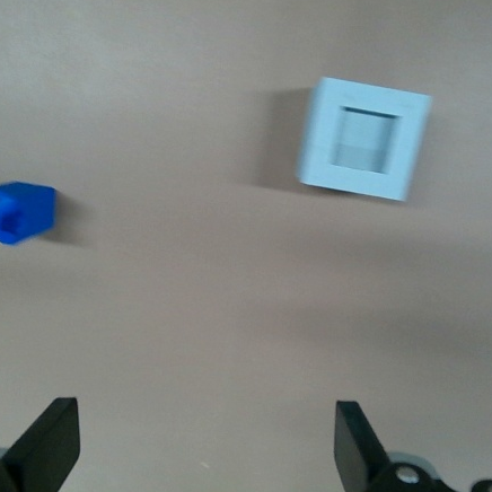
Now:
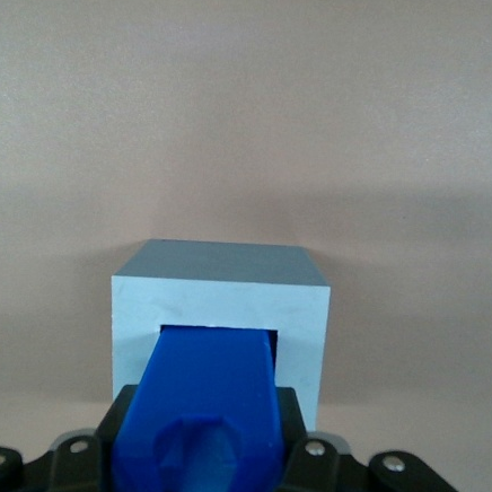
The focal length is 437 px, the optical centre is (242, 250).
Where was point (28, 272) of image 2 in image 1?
[238, 99]
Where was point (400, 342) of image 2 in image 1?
[447, 170]
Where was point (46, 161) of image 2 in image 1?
[262, 33]
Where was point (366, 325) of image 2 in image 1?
[428, 156]
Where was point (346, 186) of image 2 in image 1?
[430, 68]
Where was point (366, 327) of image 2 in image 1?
[428, 158]
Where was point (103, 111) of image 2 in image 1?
[299, 6]
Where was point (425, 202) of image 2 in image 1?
[474, 83]
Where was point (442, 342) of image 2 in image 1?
[472, 173]
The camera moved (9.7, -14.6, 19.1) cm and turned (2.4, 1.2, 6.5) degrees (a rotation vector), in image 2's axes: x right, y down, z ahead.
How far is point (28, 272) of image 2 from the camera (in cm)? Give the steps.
Match in image 1: (238, 99)
Lens distortion: small
Without the rotation = (238, 99) rotated by (-2.4, -1.2, -6.5) degrees = (213, 121)
Shift in x = 213 − 28 = 185 px
Pixels from centre = 213 − 242 = -29 px
Depth = (focal length × move right − pixels from centre × move ahead) / shift = (437 × 9.7 − (-29) × 19.1) / 185 = (4238.9 − (-553.9)) / 185 = 4792.8 / 185 = 25.9 cm
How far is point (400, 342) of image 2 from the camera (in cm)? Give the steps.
Match in image 1: (447, 170)
Lens distortion: small
Without the rotation = (447, 170) rotated by (-2.4, -1.2, -6.5) degrees = (425, 168)
Shift in y = 168 − 342 = -174 px
Pixels from centre = 168 − 250 = -82 px
Depth = (focal length × move down − pixels from centre × move ahead) / shift = (437 × (-14.6) − (-82) × 19.1) / (-174) = (-6380.2 − (-1566.2)) / (-174) = -4814 / (-174) = 27.7 cm
